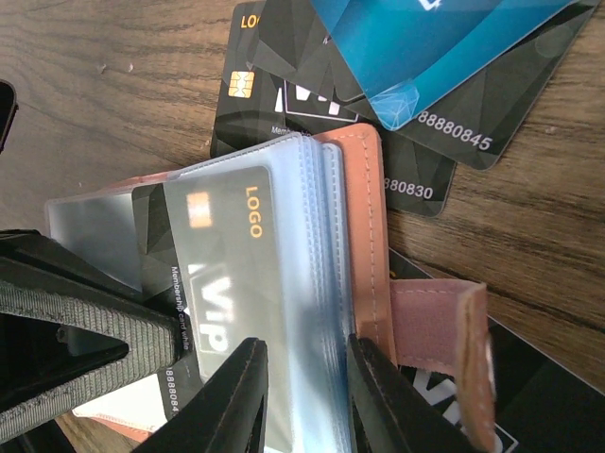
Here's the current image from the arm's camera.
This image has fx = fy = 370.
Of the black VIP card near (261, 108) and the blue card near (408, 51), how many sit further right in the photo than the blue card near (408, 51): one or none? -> None.
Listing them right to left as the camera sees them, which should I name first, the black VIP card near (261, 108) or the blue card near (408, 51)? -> The blue card.
